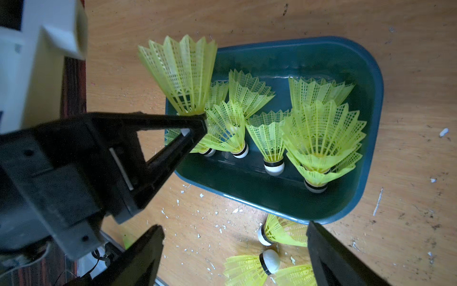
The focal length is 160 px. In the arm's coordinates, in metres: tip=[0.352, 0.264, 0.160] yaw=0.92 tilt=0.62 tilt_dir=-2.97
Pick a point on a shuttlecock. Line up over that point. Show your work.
Shuttlecock: at (180, 63)
Spot straight below the gripper: (279, 175)
Error right in the image: about -0.070 m
Error up in the image: about 0.114 m
Image right, in the arm's axes = (cos(yaw), sin(yaw)) = (cos(0.92), sin(0.92)) = (0.606, 0.796)
Image up, in the arm's axes = (-sin(yaw), cos(yaw)) = (-0.796, 0.606)
Move = error right * image right + error up * image up = -0.070 * (0.606, 0.796) + 0.114 * (-0.796, 0.606) = (-0.133, 0.013) m
Goal = tip + move = (0.352, 0.264) + (-0.133, 0.013) = (0.219, 0.277) m
Distance to move = sqrt((-0.133)^2 + 0.013^2) = 0.134 m
Lined up before the move (within 0.02 m)? 0.134 >= 0.02, so no
